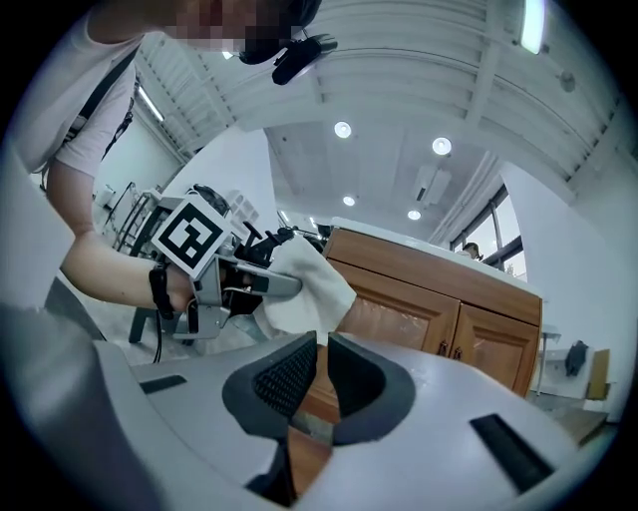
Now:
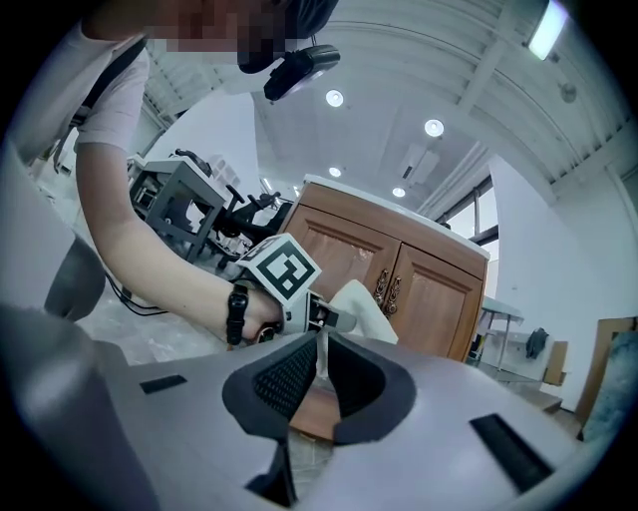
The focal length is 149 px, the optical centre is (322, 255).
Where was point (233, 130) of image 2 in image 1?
[250, 166]
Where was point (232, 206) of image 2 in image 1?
[250, 242]
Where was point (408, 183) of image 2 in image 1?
[422, 204]
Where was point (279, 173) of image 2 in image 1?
[296, 205]
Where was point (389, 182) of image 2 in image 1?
[403, 205]
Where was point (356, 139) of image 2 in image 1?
[367, 167]
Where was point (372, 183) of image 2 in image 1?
[386, 208]
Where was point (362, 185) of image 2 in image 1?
[377, 211]
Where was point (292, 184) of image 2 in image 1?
[308, 215]
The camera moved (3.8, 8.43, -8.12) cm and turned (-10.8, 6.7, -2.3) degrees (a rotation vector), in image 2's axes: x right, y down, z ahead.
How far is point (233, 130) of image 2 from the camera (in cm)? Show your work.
Same point in image 1: (250, 166)
Lens distortion: too large to triangulate
Depth by eye ≈ 292.9 cm
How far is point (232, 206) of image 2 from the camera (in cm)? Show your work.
Same point in image 1: (250, 242)
Lens distortion: too large to triangulate
Depth by eye ≈ 139.9 cm
